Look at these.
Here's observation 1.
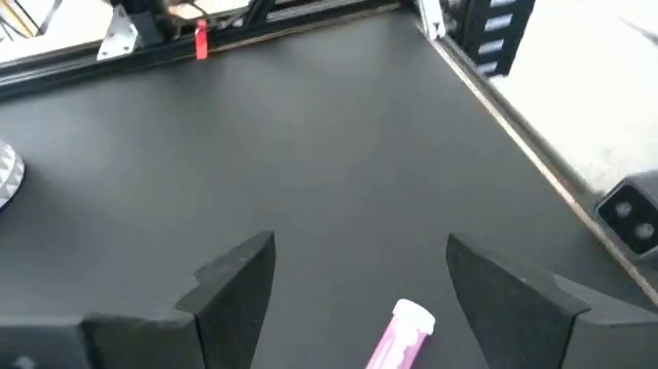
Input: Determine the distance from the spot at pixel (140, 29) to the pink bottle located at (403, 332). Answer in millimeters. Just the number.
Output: 499
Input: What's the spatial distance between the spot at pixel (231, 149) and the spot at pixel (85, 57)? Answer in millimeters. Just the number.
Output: 331
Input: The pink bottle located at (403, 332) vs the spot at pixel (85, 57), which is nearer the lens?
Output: pink bottle located at (403, 332)
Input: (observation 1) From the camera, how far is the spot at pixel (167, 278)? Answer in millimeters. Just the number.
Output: 268
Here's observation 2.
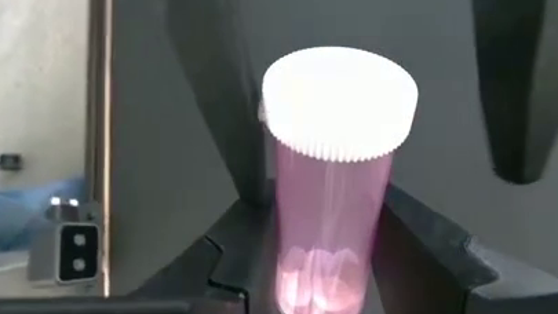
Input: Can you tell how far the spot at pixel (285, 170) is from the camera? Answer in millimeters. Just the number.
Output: 80
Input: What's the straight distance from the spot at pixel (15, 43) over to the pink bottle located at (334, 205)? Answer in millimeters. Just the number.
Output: 1758
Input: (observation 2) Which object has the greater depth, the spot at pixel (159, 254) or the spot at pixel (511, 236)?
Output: spot at pixel (159, 254)
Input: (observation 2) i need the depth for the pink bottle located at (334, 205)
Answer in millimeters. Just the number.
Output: 78
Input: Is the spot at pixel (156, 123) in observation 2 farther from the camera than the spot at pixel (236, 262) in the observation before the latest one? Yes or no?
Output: Yes
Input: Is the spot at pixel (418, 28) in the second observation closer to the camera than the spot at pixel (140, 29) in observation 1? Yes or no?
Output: Yes
